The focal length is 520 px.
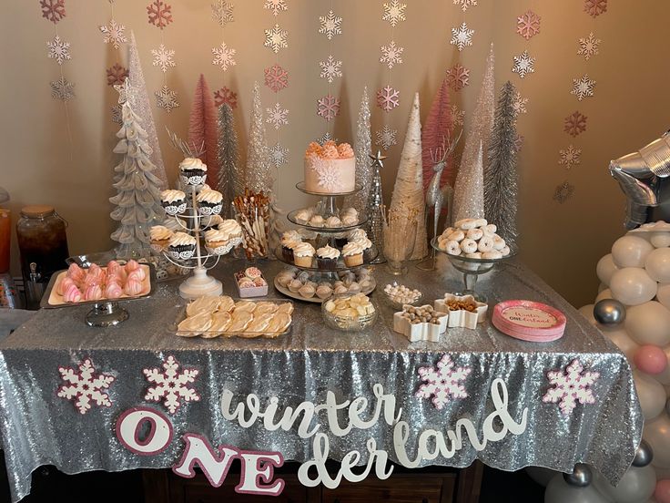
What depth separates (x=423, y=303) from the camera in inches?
64.5

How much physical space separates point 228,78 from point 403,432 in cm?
141

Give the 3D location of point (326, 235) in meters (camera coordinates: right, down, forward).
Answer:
(-0.03, -0.05, 1.75)

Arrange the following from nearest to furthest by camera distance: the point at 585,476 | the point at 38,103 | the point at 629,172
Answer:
the point at 629,172
the point at 585,476
the point at 38,103

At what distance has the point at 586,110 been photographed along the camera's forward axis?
6.61 ft

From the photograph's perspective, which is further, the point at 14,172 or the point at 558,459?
the point at 14,172

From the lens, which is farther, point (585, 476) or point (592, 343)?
point (585, 476)

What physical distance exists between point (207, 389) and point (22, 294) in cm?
123

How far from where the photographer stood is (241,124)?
2.06 meters

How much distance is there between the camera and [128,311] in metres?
1.57

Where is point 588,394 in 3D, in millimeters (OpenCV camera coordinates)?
(681, 383, 1410)

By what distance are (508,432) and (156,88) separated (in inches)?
66.9

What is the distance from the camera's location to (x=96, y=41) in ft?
6.38

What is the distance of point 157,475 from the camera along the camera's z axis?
61.9 inches

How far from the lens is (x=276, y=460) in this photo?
1438 mm

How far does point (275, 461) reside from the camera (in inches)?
56.7

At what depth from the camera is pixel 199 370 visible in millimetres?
1385

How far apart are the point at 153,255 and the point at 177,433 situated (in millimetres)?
685

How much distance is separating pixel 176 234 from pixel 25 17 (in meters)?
1.09

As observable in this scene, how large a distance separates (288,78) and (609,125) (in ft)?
4.10

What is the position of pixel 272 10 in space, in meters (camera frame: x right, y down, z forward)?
(-0.23, -0.88, 1.92)

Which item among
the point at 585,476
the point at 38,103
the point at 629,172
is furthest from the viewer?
the point at 38,103

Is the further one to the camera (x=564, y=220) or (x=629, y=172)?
(x=564, y=220)
